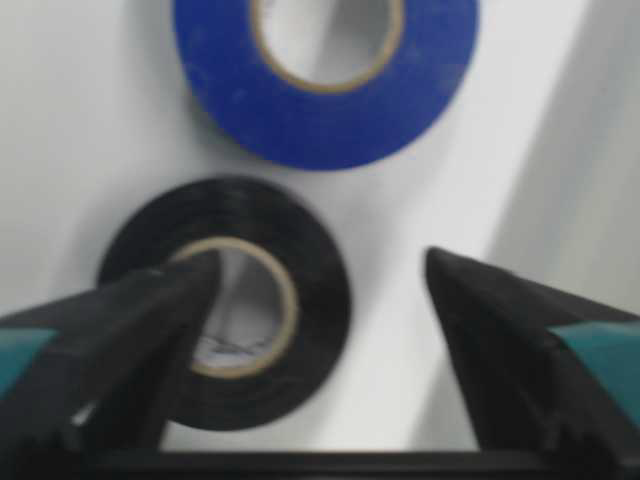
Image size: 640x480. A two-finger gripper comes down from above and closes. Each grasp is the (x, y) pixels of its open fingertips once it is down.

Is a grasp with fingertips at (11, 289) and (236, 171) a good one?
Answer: No

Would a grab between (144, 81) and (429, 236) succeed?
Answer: No

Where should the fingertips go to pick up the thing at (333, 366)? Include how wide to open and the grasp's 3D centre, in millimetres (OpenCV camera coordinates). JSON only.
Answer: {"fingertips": [[96, 203], [376, 355]], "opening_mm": 90, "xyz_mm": [-21, 13, 180]}

